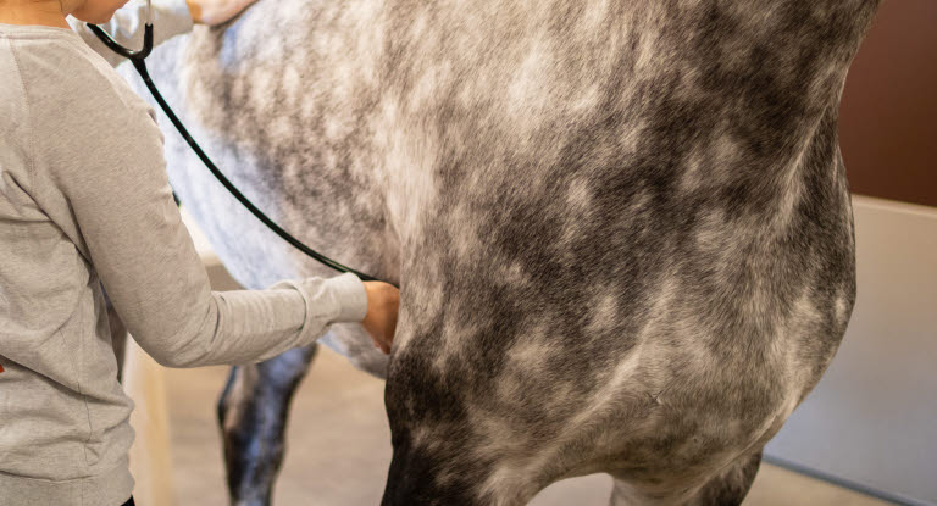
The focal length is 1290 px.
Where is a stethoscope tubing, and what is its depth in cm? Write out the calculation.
Location: (200, 153)
Edges: (95, 26), (386, 282)
Apparent size = sqrt((386 - 95)**2 + (282 - 26)**2) = 388 px
Real size ~ 43.0 cm
Depth = focal length * real size / apparent size = 1290 * 43.0 / 388 = 143.0 cm
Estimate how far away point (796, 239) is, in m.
1.233
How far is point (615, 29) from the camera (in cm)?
112.1
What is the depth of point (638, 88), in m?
1.114
